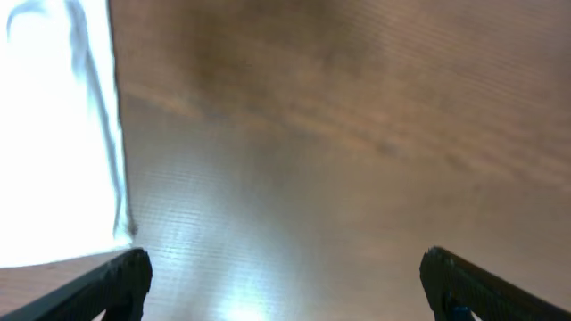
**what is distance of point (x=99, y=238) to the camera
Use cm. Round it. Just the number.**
23

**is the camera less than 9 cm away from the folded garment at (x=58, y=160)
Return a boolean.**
False

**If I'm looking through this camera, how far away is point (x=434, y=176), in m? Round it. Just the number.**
0.30

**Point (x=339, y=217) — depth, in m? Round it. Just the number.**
0.28

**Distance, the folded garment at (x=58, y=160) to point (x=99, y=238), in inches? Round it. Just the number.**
3

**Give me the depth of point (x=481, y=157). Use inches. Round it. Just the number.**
12

